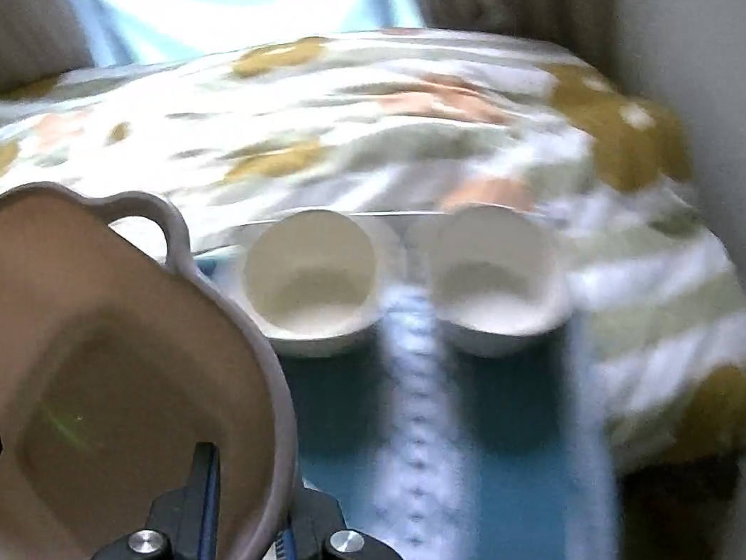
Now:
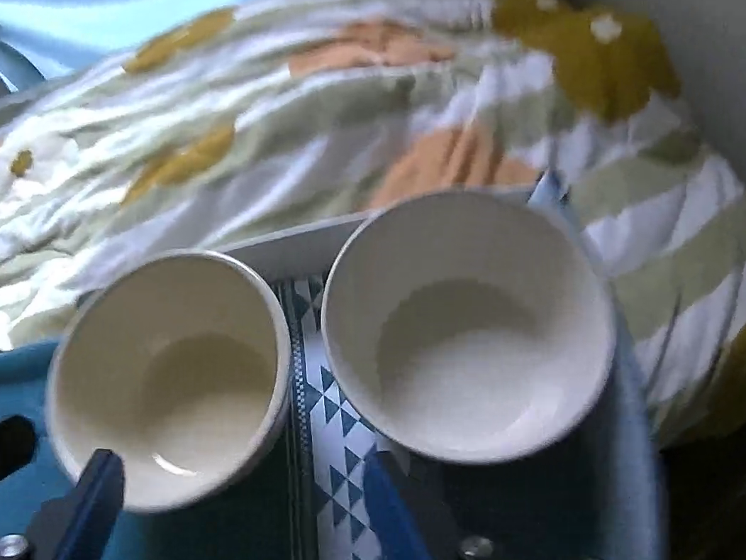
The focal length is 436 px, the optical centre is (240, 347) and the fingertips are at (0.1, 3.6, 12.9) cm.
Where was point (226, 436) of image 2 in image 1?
[328, 327]
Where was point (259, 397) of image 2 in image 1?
[350, 306]
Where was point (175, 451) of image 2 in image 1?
[290, 331]
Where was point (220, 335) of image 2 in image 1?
[334, 267]
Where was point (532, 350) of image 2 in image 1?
[524, 307]
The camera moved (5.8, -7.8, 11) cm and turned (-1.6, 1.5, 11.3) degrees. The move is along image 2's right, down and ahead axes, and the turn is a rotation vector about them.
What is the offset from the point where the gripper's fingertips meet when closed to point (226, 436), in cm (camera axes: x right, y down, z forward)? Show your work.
Same point in image 1: (328, 327)
Lens distortion: small
With the camera's turn undone = (328, 327) rotated by (1.6, -1.5, -11.3) degrees = (310, 299)
Shift in y = 299 - 436 = -137 px
Pixels from centre = 299 - 347 = -48 px
Depth = (focal length * move down - pixels from centre * move ahead) / shift = (436 * (-7.8) - (-48) * 11) / (-137) = (-3400.8 - (-528)) / (-137) = -2872.8 / (-137) = 21.0 cm
Right of the camera = (x - centre x) * depth / focal length = (226 - 240) * 21.0 / 436 = -0.7 cm
Down from the camera = (y - centre y) * depth / focal length = (436 - 347) * 21.0 / 436 = 4.3 cm
Offset = (right, down, depth) - fingertips = (-0.7, 4.3, 21.0) - (0.1, 3.6, 12.9) = (-0.8, 0.7, 8.1) cm
Between the fingers? no
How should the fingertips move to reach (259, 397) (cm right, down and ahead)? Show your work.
Same point in image 1: (350, 306)
Lens distortion: small
With the camera's turn undone = (350, 306) rotated by (1.6, -1.5, -11.3) degrees = (327, 274)
Shift in y = 274 - 397 = -123 px
Pixels from centre = 274 - 347 = -73 px
Depth = (focal length * move down - pixels from centre * move ahead) / shift = (436 * (-7.8) - (-73) * 11) / (-123) = (-3400.8 - (-803)) / (-123) = -2597.8 / (-123) = 21.1 cm
Right of the camera = (x - centre x) * depth / focal length = (259 - 240) * 21.1 / 436 = 0.9 cm
Down from the camera = (y - centre y) * depth / focal length = (397 - 347) * 21.1 / 436 = 2.4 cm
Offset = (right, down, depth) - fingertips = (0.9, 2.4, 21.1) - (0.1, 3.6, 12.9) = (0.8, -1.2, 8.2) cm
Between the fingers? no
